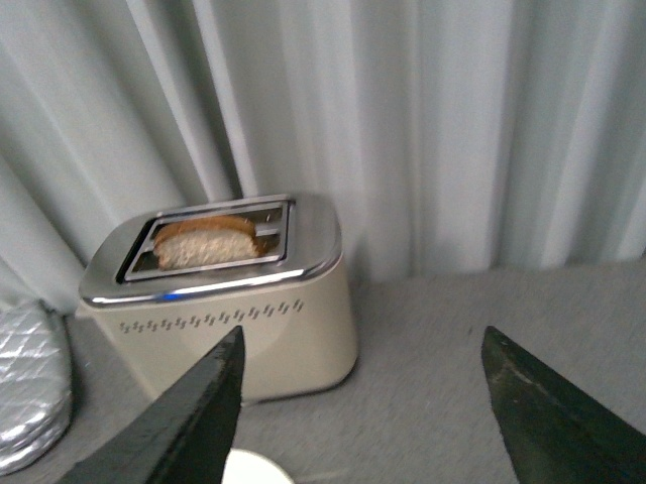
Q1. Whether the bread near (207, 241) is to the gripper's right.
A1. no

Q2. Whether the toaster near (159, 317) is to the gripper's right.
A2. no

Q3. Determine the axial distance between the fingertips and the toaster near (159, 317). I need it in mm.
A3. 200 millimeters

